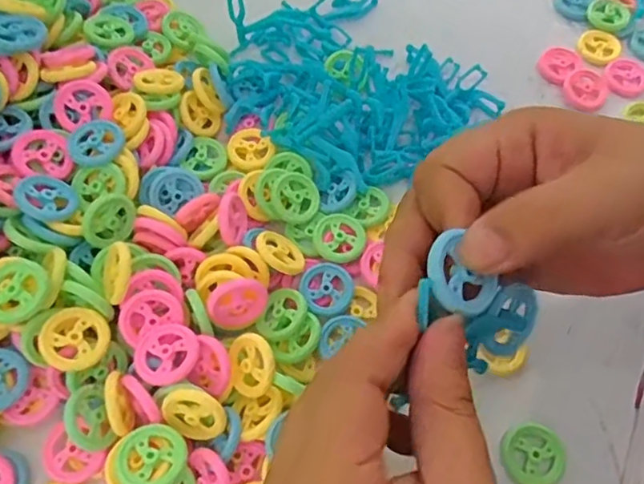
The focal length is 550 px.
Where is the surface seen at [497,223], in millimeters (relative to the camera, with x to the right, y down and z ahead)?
(59, -6, 187)

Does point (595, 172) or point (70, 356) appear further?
point (70, 356)

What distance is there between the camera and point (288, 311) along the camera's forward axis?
28.9cm

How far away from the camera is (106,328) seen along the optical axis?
26.4 cm

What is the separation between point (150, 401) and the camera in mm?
252

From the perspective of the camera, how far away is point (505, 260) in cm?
18.4

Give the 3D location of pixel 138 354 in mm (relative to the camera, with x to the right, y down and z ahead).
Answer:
(-86, 53, 261)

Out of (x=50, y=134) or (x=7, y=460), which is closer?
(x=7, y=460)

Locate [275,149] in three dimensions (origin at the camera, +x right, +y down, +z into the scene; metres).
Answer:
(-0.028, -0.056, 0.338)

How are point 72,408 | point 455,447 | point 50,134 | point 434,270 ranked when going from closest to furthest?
1. point 455,447
2. point 434,270
3. point 72,408
4. point 50,134

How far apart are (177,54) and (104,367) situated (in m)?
0.22

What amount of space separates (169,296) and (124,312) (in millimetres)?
22

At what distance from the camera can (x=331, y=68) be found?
0.36 meters

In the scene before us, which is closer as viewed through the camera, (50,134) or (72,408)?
(72,408)

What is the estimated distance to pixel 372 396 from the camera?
16.4 cm

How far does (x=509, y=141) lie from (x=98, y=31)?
27.3cm

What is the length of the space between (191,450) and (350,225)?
5.68 inches

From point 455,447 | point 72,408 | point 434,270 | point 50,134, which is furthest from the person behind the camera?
point 50,134

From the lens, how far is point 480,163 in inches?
8.00

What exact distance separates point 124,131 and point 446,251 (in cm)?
20.3

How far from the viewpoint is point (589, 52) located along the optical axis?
39.4cm

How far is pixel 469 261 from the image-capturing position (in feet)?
0.62

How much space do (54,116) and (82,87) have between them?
0.02 metres
